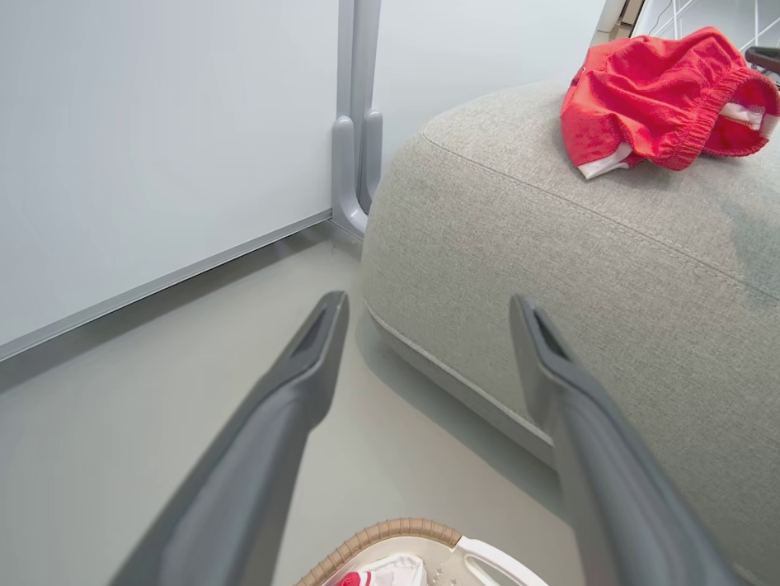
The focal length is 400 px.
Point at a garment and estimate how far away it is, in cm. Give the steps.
Location: (667, 101)
Endpoints: (560, 116), (775, 87)
Size in pixels = √((775 − 560)² + (116 − 87)²) = 217 px
True size ≈ 16.1 cm
Distance = focal length × true size / size in pixels = 400 × 16.1 / 217 = 29.7 cm
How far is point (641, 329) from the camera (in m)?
0.288
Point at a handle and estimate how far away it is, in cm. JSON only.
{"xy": [476, 550], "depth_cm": 26.5}
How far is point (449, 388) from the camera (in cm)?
45.8
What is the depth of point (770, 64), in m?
0.306
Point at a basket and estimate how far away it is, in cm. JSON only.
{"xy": [418, 537], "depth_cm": 27.7}
